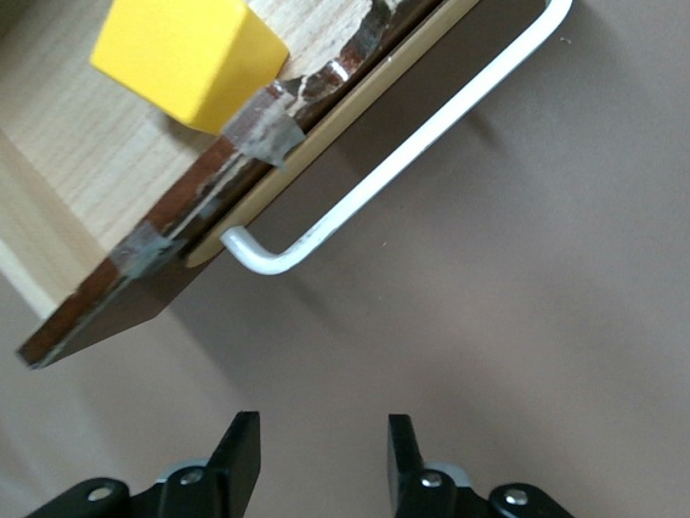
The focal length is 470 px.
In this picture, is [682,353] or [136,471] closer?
[682,353]

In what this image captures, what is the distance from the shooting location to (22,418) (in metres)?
0.418

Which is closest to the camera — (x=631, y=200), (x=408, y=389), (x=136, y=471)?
(x=631, y=200)

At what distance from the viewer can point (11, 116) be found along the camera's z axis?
250mm

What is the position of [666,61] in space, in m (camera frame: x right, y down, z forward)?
(0.197, -0.121, 0.285)

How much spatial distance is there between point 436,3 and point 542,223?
187mm

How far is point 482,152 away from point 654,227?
0.386ft

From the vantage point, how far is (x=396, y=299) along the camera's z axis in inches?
13.13

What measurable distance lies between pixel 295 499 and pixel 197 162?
0.983ft

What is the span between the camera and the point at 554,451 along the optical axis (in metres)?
0.318

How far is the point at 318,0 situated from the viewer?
213 mm

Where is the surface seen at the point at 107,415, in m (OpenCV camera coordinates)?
(-0.201, 0.132, 0.397)

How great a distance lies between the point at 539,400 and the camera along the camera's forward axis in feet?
1.042

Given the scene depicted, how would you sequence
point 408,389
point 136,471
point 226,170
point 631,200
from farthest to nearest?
point 136,471, point 408,389, point 631,200, point 226,170

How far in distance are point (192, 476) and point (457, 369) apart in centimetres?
24.2

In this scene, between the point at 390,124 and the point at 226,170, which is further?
the point at 390,124

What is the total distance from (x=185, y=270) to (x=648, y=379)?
0.963 ft

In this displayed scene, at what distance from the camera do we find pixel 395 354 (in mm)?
337

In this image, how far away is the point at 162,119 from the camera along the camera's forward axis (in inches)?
9.23

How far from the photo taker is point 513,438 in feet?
1.062

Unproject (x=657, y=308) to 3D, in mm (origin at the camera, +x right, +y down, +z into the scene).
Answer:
(201, 32, 297)

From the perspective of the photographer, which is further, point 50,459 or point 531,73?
point 50,459

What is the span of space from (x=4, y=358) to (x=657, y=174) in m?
0.533
